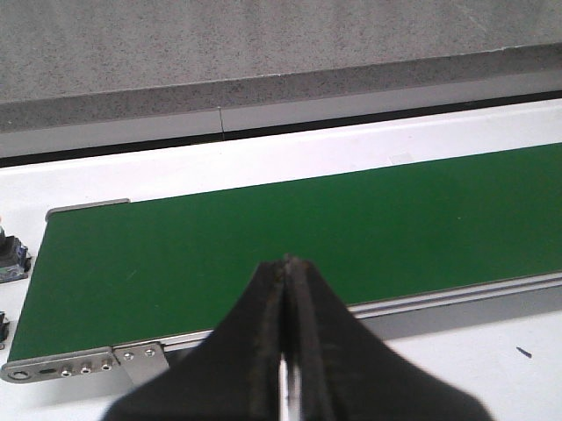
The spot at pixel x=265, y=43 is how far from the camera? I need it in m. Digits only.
0.593
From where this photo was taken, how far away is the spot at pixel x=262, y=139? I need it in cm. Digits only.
59.9
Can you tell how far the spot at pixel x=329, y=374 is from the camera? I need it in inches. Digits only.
2.6
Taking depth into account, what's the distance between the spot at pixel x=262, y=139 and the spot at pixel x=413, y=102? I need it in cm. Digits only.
22.0
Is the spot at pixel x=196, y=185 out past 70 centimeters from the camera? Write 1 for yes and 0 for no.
0
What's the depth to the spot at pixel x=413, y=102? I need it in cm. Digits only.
61.4
